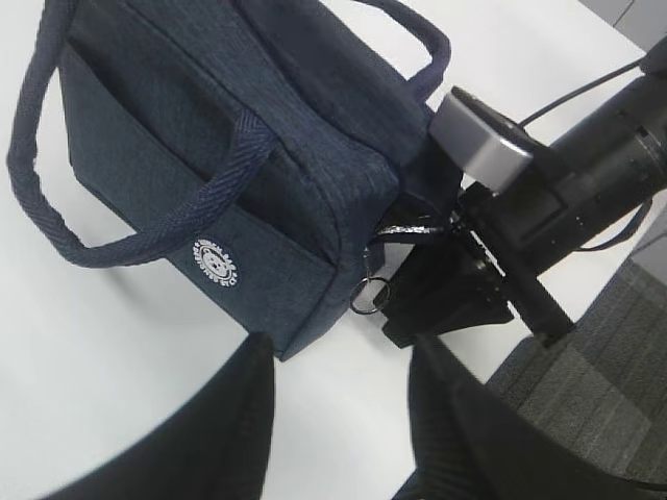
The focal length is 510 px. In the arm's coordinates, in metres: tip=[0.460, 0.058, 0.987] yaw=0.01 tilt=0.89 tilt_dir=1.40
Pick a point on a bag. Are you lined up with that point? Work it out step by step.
Bag: at (246, 134)
Going straight down, the gripper lands at: (251, 470)
Error right in the picture ~ -0.030 m
Error up in the picture ~ 0.110 m
Picture right, in the arm's axes = (cos(yaw), sin(yaw)) = (cos(0.01), sin(0.01)) = (1.000, 0.010)
Picture up, in the arm's axes = (-sin(yaw), cos(yaw)) = (-0.010, 1.000)
Move = error right * picture right + error up * picture up = -0.030 * (1.000, 0.010) + 0.110 * (-0.010, 1.000) = (-0.031, 0.110) m
New position = tip + move = (0.460, 0.058) + (-0.031, 0.110) = (0.429, 0.168) m
Distance to move = sqrt((-0.031)**2 + 0.110**2) = 0.114 m
Lined up (within 0.02 m)? 0.114 >= 0.02, so no
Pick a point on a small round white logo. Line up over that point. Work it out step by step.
Small round white logo: at (216, 265)
Going straight down, the gripper lands at: (251, 470)
Error right in the picture ~ -0.038 m
Error up in the picture ~ 0.109 m
Picture right, in the arm's axes = (cos(yaw), sin(yaw)) = (cos(0.01), sin(0.01)) = (1.000, 0.010)
Picture up, in the arm's axes = (-sin(yaw), cos(yaw)) = (-0.010, 1.000)
Move = error right * picture right + error up * picture up = -0.038 * (1.000, 0.010) + 0.109 * (-0.010, 1.000) = (-0.039, 0.109) m
New position = tip + move = (0.460, 0.058) + (-0.039, 0.109) = (0.421, 0.167) m
Distance to move = sqrt((-0.039)**2 + 0.109**2) = 0.116 m
Lined up before the move (within 0.02 m)? 0.116 >= 0.02, so no
